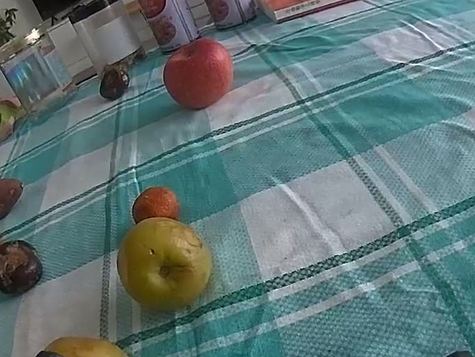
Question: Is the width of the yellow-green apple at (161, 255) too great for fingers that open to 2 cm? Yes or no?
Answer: yes

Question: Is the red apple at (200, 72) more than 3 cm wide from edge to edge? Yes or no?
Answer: yes

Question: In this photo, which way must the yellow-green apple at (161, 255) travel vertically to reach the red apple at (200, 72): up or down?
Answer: up

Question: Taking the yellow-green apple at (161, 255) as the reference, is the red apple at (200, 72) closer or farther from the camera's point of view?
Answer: farther

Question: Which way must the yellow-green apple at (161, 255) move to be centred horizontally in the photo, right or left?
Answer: right

